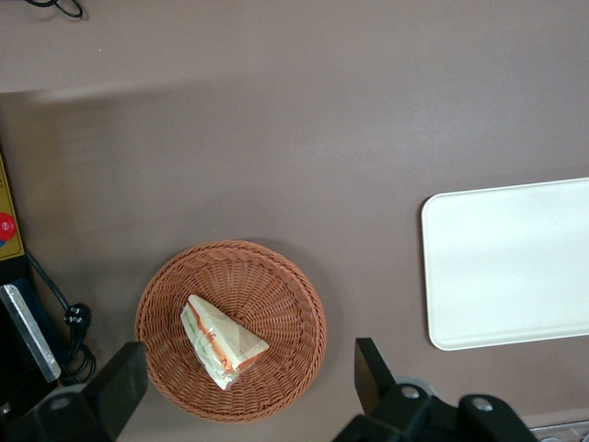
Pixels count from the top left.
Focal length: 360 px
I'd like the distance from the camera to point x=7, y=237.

about 52.8 cm

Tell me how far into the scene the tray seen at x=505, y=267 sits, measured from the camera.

about 59.0 cm

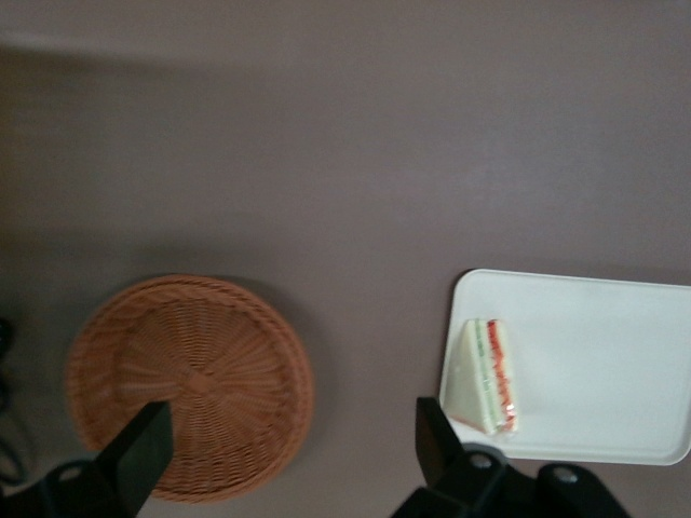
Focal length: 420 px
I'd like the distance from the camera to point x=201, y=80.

about 49.4 cm

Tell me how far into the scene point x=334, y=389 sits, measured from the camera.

about 56.6 cm

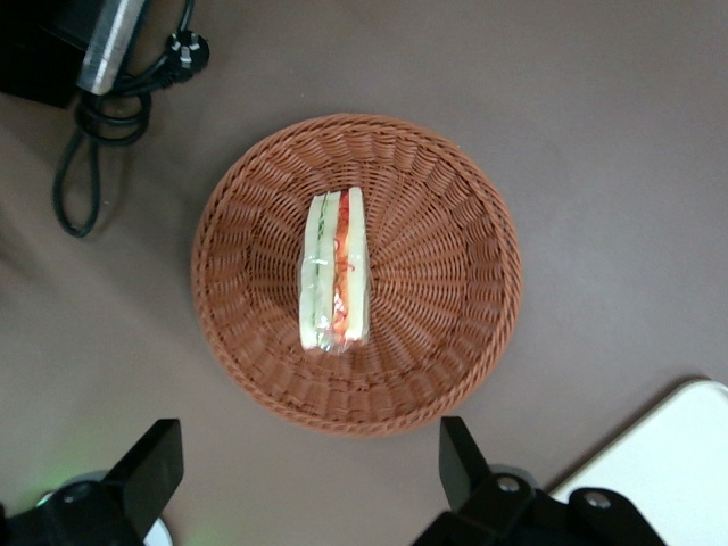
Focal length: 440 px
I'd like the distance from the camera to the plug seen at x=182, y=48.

about 38.1 cm

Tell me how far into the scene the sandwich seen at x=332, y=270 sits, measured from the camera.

about 35.2 cm

